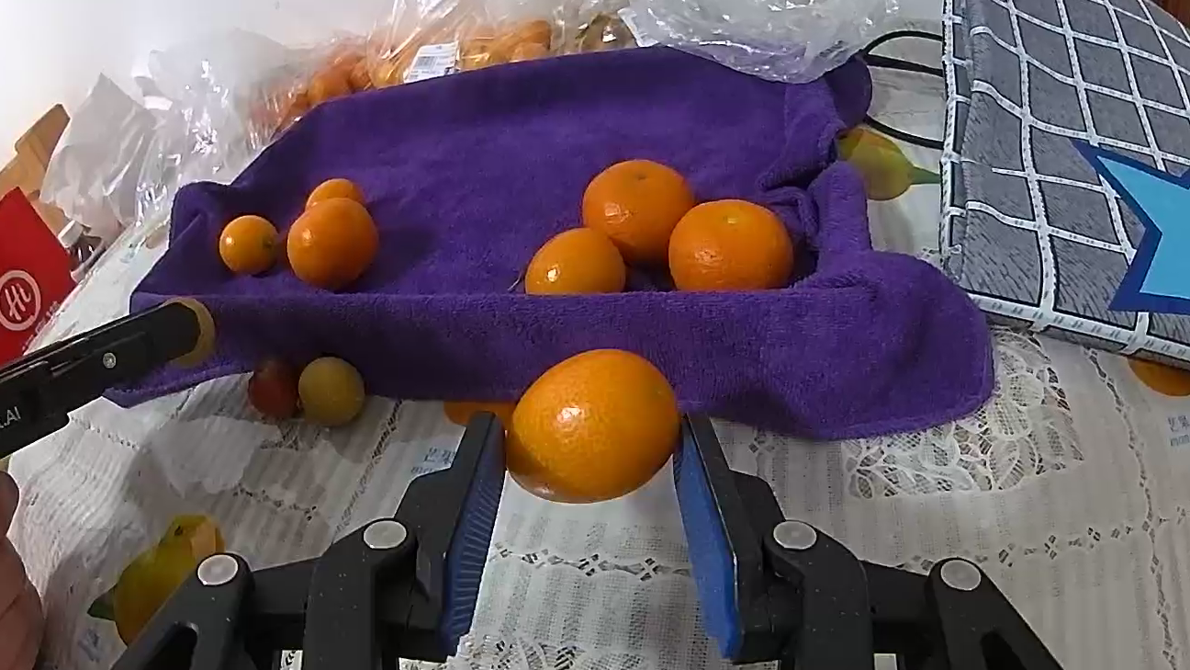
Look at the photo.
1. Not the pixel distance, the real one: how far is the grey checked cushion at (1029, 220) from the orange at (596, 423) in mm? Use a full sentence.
The real-world distance between the grey checked cushion at (1029, 220) and the orange at (596, 423) is approximately 175 mm.
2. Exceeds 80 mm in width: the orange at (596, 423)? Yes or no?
no
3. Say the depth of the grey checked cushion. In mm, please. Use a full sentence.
From the viewpoint of this photo, the grey checked cushion is 160 mm away.
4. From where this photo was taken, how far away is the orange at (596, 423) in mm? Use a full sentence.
The orange at (596, 423) appears at a camera distance of 105 mm.
